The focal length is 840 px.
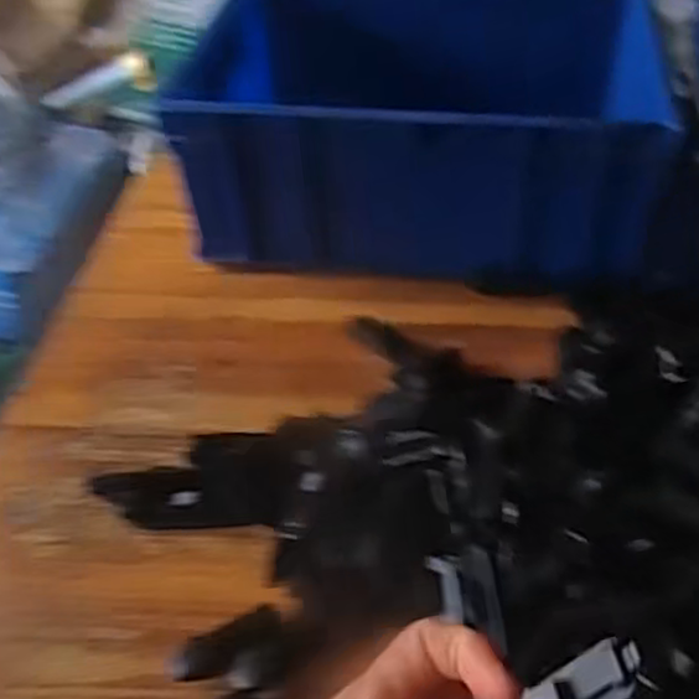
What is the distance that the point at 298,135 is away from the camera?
0.571 meters

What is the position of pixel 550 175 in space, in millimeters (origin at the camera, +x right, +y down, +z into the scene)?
(132, -113, 548)

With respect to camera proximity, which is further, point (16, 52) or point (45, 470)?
point (16, 52)

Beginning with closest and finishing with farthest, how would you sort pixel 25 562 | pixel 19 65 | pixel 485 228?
pixel 25 562, pixel 485 228, pixel 19 65

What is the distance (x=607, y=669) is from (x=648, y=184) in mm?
393

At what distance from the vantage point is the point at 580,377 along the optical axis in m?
0.422

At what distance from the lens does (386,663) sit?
10.48 inches

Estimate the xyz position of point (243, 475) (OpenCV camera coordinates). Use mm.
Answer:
(-57, 69, 456)

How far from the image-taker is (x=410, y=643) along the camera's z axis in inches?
10.64

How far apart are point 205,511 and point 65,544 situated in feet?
0.241

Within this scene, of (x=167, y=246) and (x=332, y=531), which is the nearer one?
(x=332, y=531)

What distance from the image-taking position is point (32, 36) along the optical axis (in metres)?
1.768

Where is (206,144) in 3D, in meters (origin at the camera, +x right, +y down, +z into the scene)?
(-0.093, -0.134, 0.578)

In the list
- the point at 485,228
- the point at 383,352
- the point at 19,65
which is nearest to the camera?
the point at 383,352

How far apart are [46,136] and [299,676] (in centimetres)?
123.9

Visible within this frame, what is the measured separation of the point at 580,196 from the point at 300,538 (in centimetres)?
29.5

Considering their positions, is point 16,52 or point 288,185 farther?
point 16,52

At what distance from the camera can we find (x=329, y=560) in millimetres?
409

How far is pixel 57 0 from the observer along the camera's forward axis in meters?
1.775

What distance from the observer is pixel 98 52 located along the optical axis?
1809 millimetres

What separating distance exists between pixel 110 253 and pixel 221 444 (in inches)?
8.90

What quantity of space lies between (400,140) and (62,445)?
0.286 m

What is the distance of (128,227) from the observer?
66.6 cm
